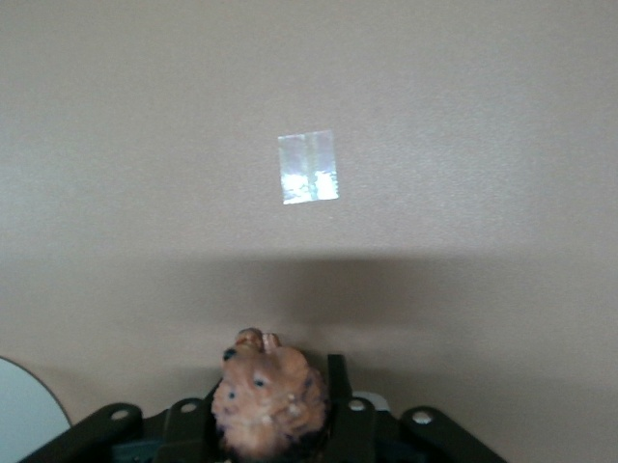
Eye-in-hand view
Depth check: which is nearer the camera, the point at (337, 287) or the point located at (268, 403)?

The point located at (268, 403)

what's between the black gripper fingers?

a small orange-brown animal figurine

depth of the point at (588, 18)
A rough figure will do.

6 inches

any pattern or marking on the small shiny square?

It has a faint vertical strip down the middle and bright glare along its lower part.

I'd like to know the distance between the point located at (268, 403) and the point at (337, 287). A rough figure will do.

3 inches

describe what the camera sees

A black gripper with an orange-brown animal figurine between its fingers, facing a plain beige-grey surface with a small shiny clear square on it and part of a pale rounded object at lower left.

